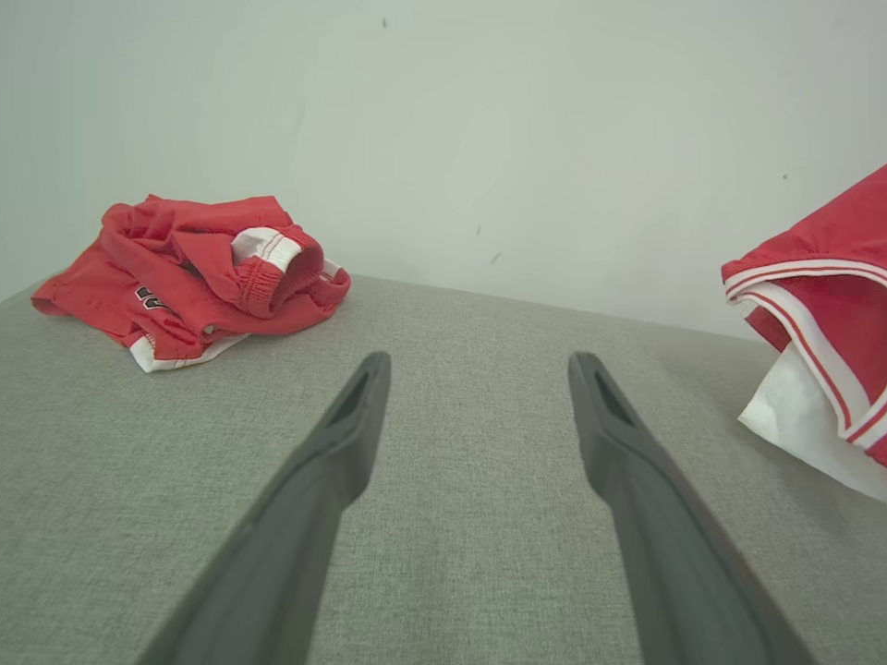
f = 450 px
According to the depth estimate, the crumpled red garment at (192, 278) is 28cm from the camera.
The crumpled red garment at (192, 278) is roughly 11cm across.
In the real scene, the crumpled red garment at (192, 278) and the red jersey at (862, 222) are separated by 44cm, point to point.
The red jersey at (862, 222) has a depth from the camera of 29cm.
